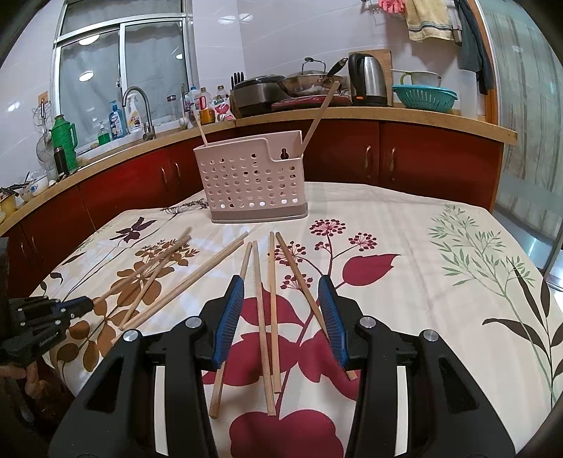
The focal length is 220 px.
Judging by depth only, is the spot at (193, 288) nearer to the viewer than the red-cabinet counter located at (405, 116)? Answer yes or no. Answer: yes
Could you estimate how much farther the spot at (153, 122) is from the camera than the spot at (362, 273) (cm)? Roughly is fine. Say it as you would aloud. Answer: one hundred centimetres
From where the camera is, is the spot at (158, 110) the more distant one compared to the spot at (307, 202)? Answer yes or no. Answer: yes
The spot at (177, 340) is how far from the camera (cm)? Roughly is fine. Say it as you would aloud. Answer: seven centimetres
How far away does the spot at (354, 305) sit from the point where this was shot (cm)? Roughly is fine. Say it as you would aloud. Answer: nine centimetres
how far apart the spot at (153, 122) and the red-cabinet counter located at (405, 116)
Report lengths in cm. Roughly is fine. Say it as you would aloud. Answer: one hundred fifty-five centimetres
